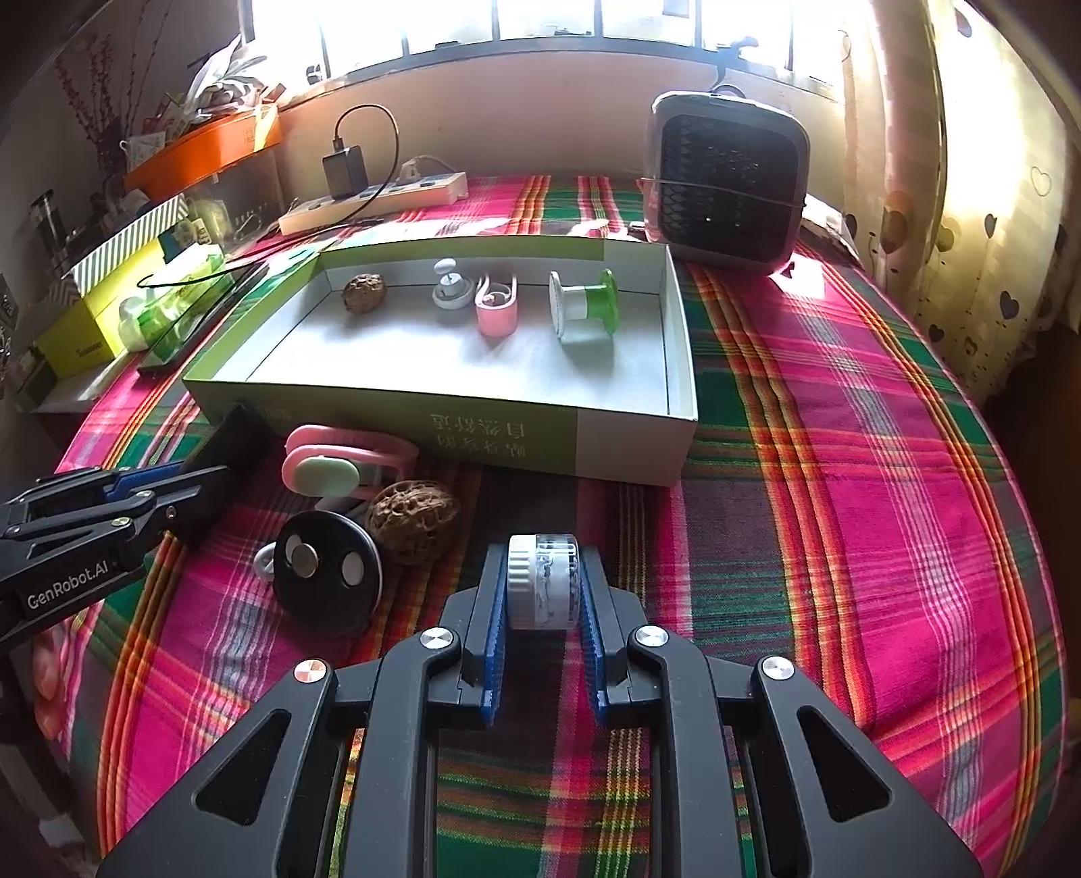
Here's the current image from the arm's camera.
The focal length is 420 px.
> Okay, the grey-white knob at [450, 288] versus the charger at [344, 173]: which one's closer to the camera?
grey-white knob
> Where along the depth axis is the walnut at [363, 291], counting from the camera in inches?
9
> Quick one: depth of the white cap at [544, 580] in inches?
4
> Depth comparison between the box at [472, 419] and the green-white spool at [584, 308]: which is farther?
green-white spool
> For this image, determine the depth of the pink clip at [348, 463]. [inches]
5
